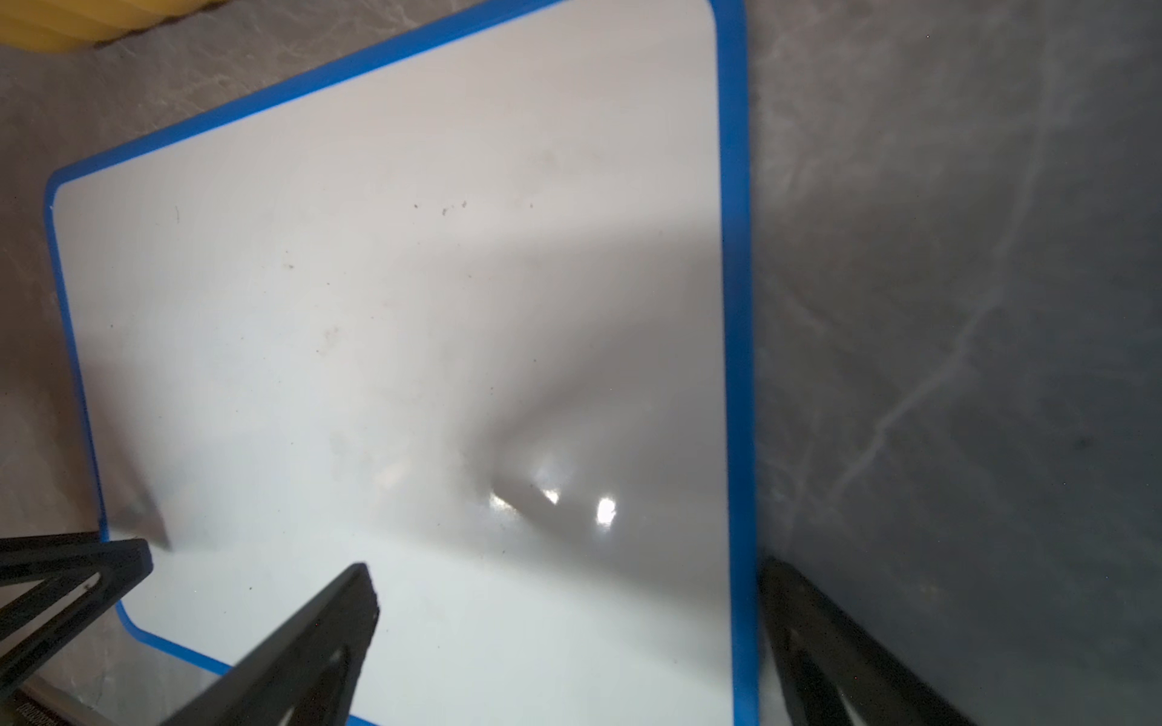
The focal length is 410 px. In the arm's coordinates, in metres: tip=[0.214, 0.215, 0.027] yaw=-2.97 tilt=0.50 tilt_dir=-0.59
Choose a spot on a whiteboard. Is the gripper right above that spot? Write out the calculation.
Whiteboard: pixel (409, 326)
Where the gripper would land: (600, 540)
Offset right in the image ≈ -0.064 m
Offset up in the image ≈ 0.054 m
Image right, in the arm's axes = (cos(yaw), sin(yaw)) = (cos(-2.97), sin(-2.97)) = (-0.985, -0.171)
Image up, in the arm's axes = (-sin(yaw), cos(yaw)) = (0.171, -0.985)
Move = offset right · image right + offset up · image up = -0.064 · (-0.985, -0.171) + 0.054 · (0.171, -0.985) = (0.072, -0.042) m
New position = tip + move = (0.214, 0.215) + (0.072, -0.042) = (0.286, 0.173) m
Length of the move = √(0.072² + (-0.042)²) = 0.083 m
Lined up (within 0.02 m)? 0.083 ≥ 0.02, so no
